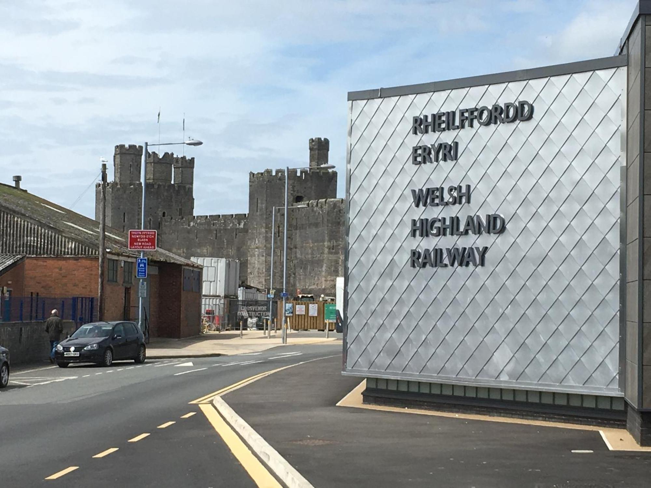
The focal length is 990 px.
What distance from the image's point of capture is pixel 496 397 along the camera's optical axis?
49.3 feet

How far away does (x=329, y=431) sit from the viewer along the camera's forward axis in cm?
1360

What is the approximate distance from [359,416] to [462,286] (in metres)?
2.58

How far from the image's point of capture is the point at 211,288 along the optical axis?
72.4m

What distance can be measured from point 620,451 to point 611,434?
4.99ft

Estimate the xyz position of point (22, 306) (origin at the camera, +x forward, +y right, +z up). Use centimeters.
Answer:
(3198, -983, -204)

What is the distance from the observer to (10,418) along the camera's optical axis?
15859mm

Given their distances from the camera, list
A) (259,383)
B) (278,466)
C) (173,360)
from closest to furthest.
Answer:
(278,466), (259,383), (173,360)

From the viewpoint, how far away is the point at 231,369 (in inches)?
1109

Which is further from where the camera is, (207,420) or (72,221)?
(72,221)

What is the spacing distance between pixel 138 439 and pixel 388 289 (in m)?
5.04

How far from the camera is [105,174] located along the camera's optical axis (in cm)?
3709

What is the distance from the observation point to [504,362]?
1468 cm

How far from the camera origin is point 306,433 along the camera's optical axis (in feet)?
43.8

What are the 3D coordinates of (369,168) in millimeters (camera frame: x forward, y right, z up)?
(16812, 757, 1289)

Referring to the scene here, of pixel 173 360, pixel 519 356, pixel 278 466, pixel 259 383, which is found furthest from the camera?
pixel 173 360

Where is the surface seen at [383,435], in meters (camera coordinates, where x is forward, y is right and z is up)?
(13.09, 0.77, -2.54)

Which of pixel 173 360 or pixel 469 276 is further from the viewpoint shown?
pixel 173 360

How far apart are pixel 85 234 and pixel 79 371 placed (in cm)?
1889

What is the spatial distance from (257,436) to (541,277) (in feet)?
15.6

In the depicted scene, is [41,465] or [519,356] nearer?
[41,465]

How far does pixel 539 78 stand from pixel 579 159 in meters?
1.46

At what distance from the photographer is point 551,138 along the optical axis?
14.4 m
